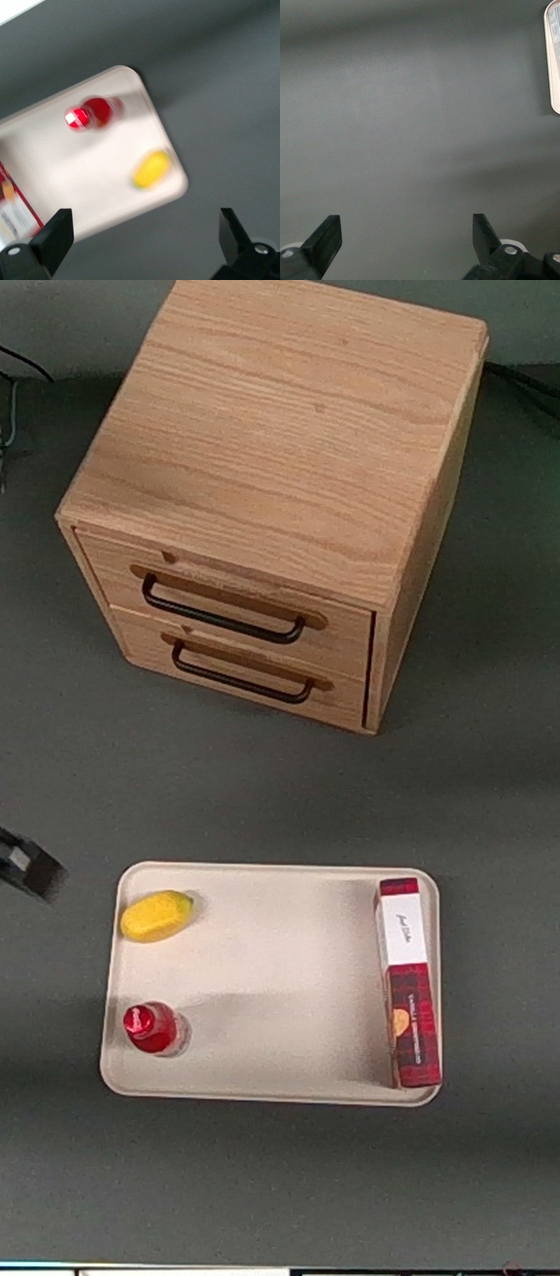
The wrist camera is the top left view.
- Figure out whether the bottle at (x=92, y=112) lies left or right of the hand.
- Relative to the gripper, the bottle at (x=92, y=112) is on the left.
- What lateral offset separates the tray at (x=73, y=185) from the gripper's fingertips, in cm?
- Centering the tool tip on the tray at (x=73, y=185) calls for a sideways translation of 16.1 cm left.
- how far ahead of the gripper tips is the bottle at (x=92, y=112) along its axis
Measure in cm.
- The axial distance from the jaws to the bottle at (x=92, y=112) is 17.8 cm.
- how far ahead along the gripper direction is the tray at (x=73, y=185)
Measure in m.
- Looking down the gripper's axis, the fingertips are behind the tray at (x=73, y=185) by 0.323 m.
